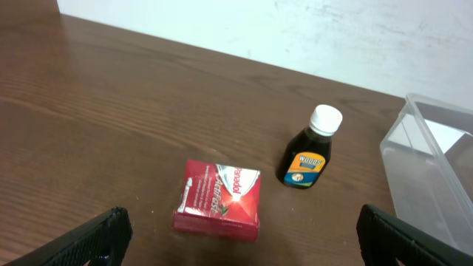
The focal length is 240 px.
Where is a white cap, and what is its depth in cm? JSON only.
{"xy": [326, 118], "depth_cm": 25.0}
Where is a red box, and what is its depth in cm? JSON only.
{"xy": [217, 210], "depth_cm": 23.2}
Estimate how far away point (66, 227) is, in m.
0.23
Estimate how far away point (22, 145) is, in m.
0.29
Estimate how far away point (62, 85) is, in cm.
38.7
